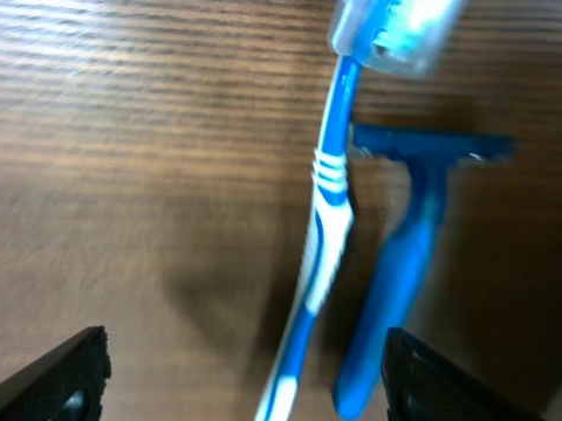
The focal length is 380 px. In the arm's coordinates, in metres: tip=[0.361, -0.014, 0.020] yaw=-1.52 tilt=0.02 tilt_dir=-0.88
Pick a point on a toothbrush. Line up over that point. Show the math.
Toothbrush: pixel (331, 215)
Spot straight below the gripper: (244, 266)
Gap right in the picture ≈ 0.025 m
Gap up in the picture ≈ 0.022 m
Picture right, in the arm's axes = (cos(yaw), sin(yaw)) = (cos(-1.52), sin(-1.52)) = (0.051, -0.999)
Picture up, in the arm's axes = (-sin(yaw), cos(yaw)) = (0.999, 0.051)
Move = gap right × picture right + gap up × picture up = 0.025 × (0.051, -0.999) + 0.022 × (0.999, 0.051) = (0.023, -0.024) m
Target = tip + move = (0.361, -0.014) + (0.023, -0.024) = (0.384, -0.038) m
Distance to move = √(0.023² + (-0.024)²) = 0.033 m
Lined up before the move (within 0.02 m)? 0.033 ≥ 0.02, so no
